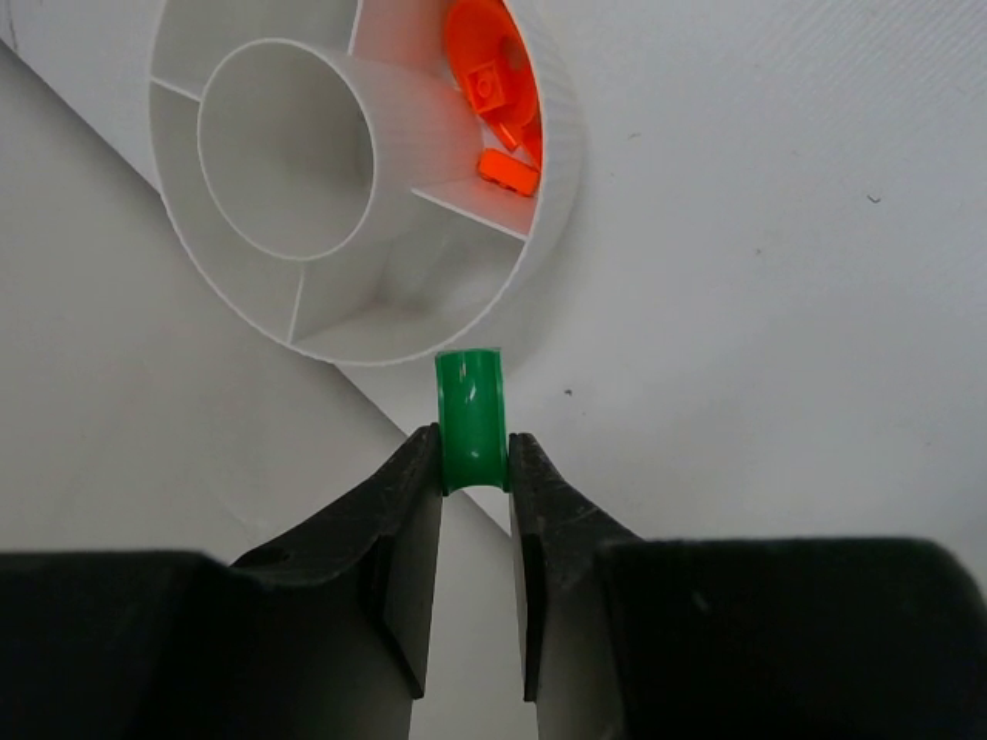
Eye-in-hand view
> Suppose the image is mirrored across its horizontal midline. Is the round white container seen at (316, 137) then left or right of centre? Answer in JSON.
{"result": "left"}
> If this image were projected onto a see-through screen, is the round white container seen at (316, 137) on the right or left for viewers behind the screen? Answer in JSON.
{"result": "right"}
